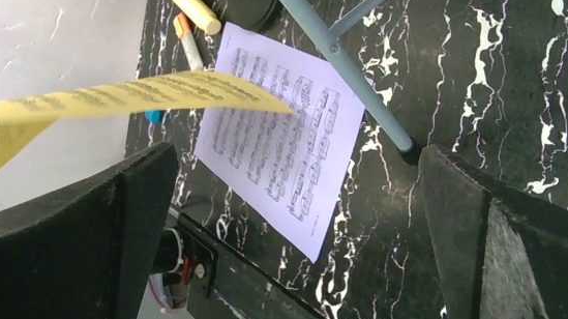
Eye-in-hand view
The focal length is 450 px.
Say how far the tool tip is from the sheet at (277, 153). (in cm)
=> 40.6
